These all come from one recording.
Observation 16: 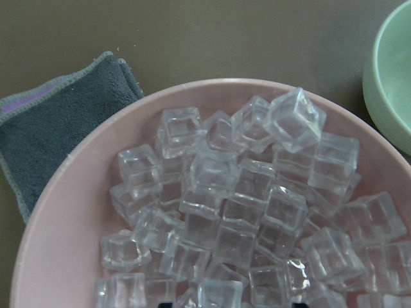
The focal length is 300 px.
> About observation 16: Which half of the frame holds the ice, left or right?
right
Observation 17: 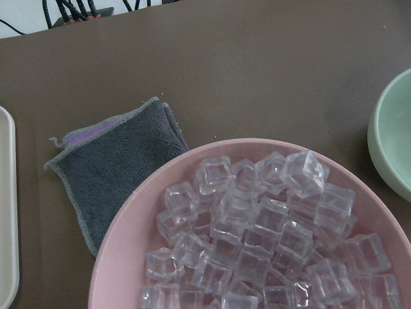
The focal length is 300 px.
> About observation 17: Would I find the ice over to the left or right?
right
